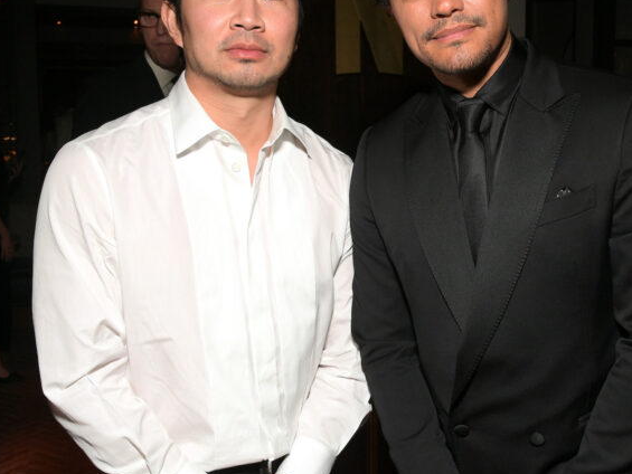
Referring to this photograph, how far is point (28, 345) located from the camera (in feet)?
23.7

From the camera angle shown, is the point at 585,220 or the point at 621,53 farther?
the point at 621,53

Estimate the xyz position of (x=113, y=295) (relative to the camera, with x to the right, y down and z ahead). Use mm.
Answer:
(-406, 118, 1630)

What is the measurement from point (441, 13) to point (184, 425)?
1.02 m

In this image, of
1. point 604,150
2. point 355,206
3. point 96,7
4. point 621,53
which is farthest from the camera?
point 96,7

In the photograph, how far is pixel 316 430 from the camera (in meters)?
1.76

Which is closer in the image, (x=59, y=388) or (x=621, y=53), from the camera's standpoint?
(x=59, y=388)

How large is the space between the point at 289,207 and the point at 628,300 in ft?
2.44

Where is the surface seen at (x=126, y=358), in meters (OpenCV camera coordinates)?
(-0.38, 0.25, 1.65)

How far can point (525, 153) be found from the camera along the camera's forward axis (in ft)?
5.20

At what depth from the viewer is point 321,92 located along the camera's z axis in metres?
5.02

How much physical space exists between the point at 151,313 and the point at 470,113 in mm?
801

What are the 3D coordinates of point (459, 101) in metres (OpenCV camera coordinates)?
(0.32, -0.30, 1.77)

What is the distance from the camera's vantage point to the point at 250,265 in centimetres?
171

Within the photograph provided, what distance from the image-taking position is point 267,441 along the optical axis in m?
1.71

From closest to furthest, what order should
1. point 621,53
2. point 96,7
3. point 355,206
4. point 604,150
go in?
point 604,150, point 355,206, point 621,53, point 96,7

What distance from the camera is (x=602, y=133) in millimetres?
1531

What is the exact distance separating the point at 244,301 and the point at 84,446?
0.42 meters

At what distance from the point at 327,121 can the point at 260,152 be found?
3301 mm

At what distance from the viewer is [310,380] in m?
1.84

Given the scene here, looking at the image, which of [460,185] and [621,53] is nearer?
[460,185]

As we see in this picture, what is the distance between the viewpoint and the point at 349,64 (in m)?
4.91

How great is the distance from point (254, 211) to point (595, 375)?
0.79m
